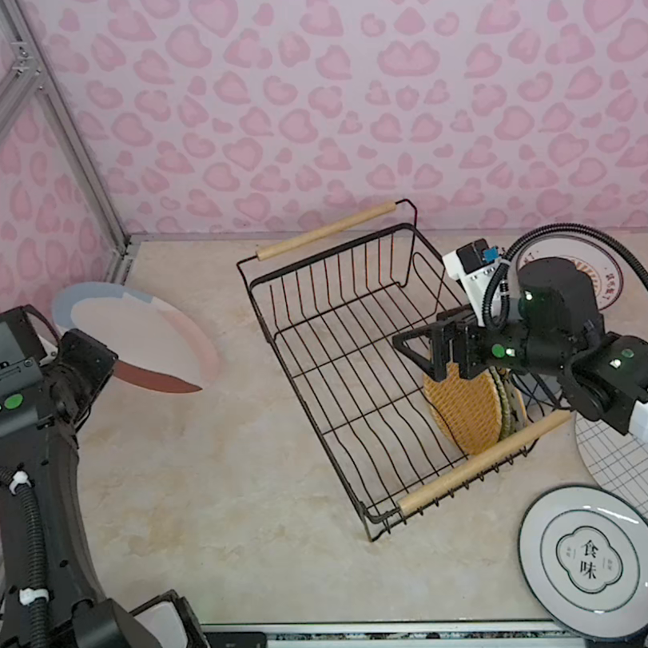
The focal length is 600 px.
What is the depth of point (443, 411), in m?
0.94
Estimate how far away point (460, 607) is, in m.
0.80
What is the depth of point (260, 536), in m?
0.85
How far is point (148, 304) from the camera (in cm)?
98.8
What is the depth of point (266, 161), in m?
1.12
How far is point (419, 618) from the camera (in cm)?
78.6
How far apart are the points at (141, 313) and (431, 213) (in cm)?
58.9
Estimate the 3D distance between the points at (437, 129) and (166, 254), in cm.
59.3
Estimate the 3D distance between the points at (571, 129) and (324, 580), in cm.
84.9
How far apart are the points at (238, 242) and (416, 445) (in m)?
0.57
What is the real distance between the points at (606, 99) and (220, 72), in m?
0.66
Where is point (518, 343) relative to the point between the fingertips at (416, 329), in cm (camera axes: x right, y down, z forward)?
10.2, 0.7, -10.2
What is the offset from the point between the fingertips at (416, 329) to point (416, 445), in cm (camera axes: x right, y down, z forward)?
1.2, 18.8, 16.3
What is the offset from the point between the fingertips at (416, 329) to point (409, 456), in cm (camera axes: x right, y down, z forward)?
0.0, 20.3, 15.9
